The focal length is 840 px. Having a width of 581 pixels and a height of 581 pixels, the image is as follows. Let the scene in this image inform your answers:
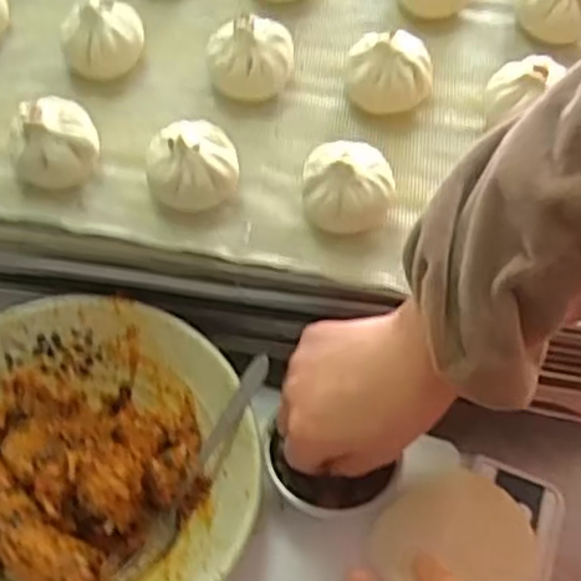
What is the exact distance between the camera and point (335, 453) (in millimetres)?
447

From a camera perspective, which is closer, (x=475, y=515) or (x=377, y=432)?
(x=377, y=432)

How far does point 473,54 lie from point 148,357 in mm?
303

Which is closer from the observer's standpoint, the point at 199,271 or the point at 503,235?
the point at 503,235

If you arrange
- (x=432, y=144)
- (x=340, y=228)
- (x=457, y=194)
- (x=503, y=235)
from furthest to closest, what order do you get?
(x=432, y=144) → (x=340, y=228) → (x=457, y=194) → (x=503, y=235)

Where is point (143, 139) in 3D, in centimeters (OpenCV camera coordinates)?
(-9.5, -9.7, 53.8)

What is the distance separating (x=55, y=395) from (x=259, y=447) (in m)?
0.150

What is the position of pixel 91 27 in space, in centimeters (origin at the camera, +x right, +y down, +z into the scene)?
(-12.8, -16.9, 53.5)

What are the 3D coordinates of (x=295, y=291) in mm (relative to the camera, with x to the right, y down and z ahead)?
(3, 1, 522)

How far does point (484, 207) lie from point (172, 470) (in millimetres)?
251

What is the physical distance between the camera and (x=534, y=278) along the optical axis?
38.0cm

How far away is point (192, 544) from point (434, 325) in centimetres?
21.1

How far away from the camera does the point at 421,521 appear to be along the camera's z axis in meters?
0.523

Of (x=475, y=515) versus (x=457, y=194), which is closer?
(x=457, y=194)

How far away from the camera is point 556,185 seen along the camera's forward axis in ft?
1.210

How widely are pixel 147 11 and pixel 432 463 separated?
14.61 inches

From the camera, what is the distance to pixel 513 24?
1.953 ft

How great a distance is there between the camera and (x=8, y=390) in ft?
1.759

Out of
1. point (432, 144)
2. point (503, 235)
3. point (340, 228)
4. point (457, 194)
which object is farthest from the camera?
point (432, 144)

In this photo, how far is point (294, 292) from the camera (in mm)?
523

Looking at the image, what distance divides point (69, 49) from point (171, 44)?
0.252 feet

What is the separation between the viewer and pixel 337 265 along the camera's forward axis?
1.652 ft

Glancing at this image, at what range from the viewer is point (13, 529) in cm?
48.3
